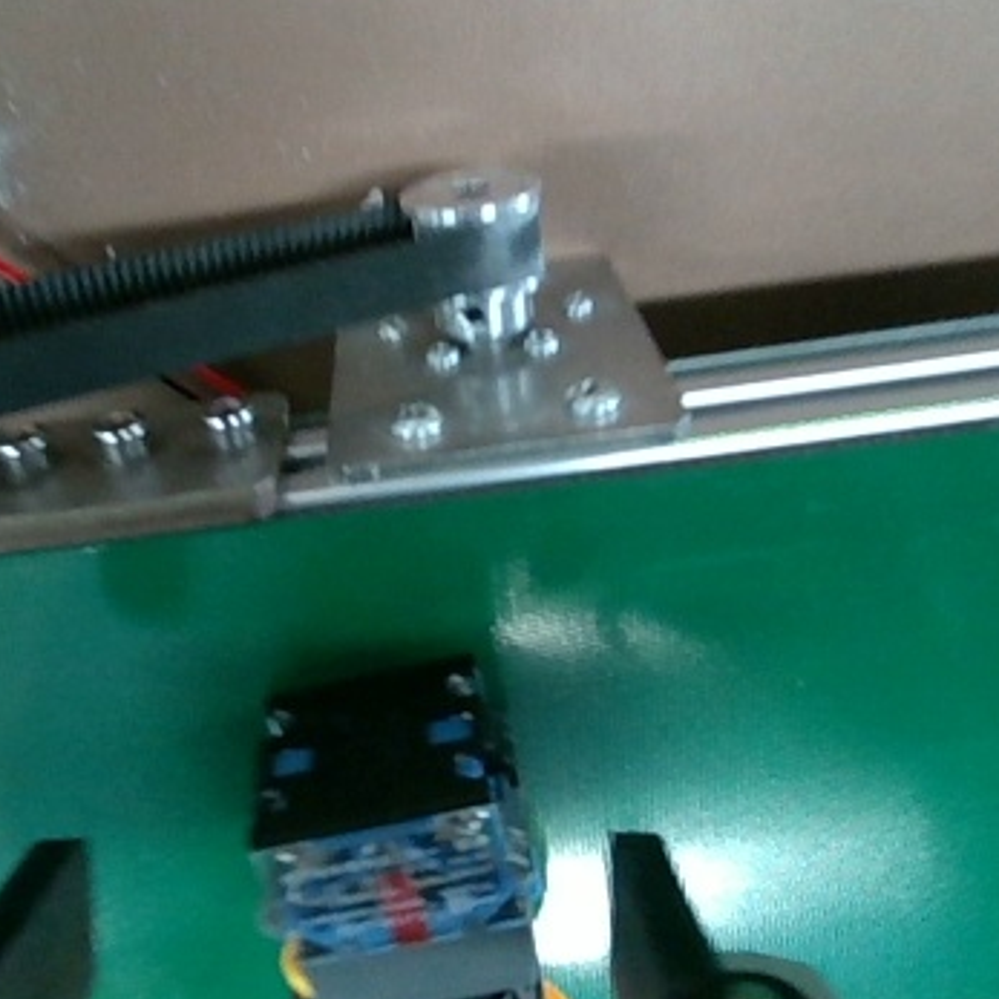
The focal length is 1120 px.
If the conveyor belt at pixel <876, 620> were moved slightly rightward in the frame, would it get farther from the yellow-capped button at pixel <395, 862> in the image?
Yes.
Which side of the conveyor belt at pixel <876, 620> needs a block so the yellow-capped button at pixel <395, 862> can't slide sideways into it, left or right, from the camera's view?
Left.
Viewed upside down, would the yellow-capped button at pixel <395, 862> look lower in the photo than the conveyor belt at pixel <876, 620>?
No.
